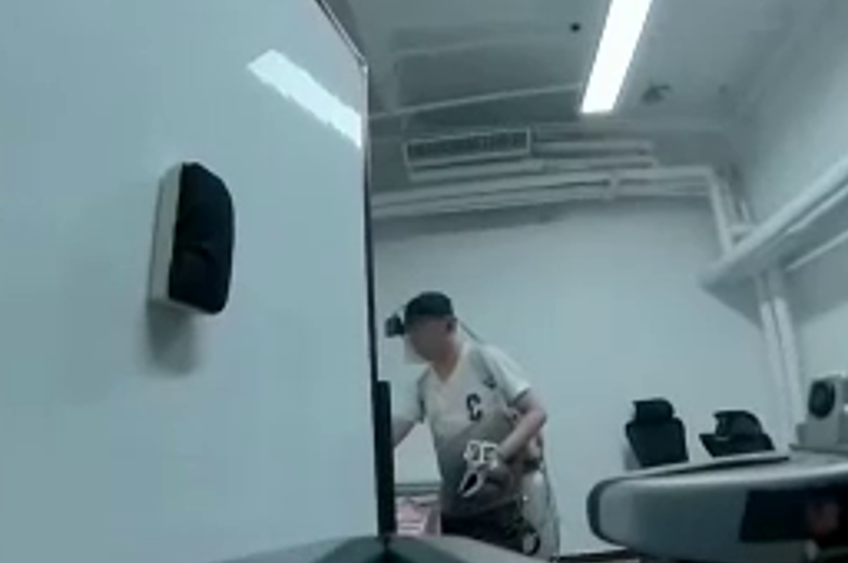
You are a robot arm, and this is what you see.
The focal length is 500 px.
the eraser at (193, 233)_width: 0.06 metres
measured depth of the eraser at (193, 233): 0.34 metres
